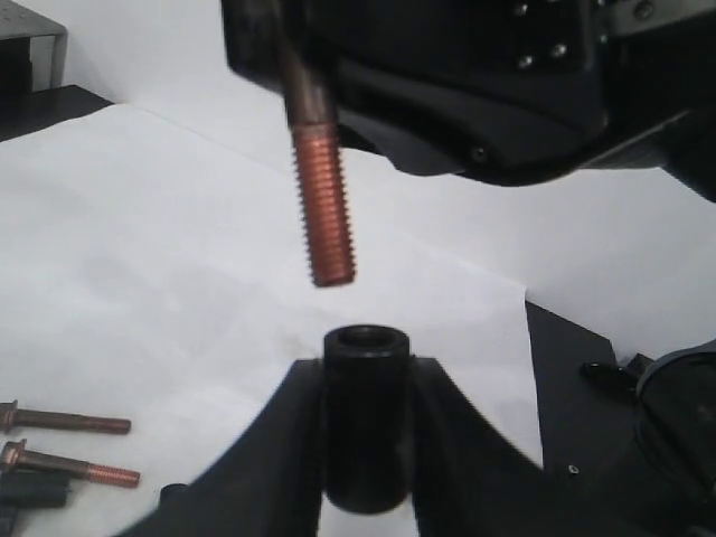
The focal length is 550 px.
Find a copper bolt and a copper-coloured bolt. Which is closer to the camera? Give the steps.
Copper bolt: at (16, 458), depth ~ 30.1 cm
Copper-coloured bolt: at (324, 161), depth ~ 9.4 cm
Compare the depths: 9.4 < 30.1
Answer: copper-coloured bolt
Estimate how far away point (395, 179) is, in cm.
70.1
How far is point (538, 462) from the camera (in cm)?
47.3
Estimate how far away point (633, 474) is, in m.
0.390
